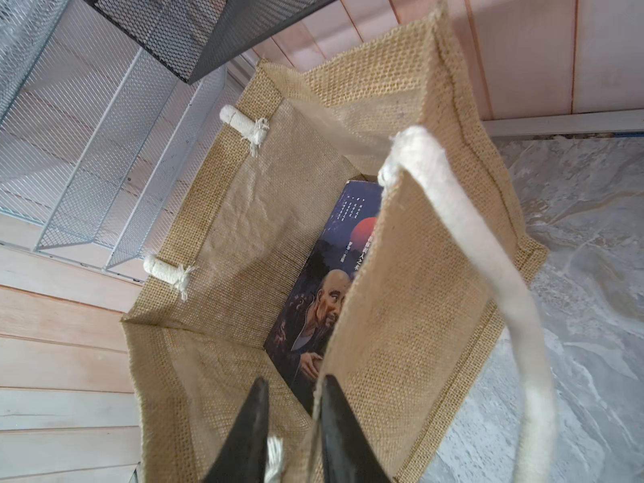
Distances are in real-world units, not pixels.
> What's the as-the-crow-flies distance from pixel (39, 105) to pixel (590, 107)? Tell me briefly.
Somewhere around 621 mm.
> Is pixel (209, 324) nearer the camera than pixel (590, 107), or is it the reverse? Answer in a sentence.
The closer one is pixel (209, 324).
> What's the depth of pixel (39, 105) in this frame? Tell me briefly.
Looks like 307 mm.
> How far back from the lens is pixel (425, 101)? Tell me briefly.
Roughly 106 mm from the viewpoint.
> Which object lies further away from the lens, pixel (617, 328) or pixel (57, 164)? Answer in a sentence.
Pixel (57, 164) is deeper.
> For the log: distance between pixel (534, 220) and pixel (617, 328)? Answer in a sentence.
They're about 97 mm apart.
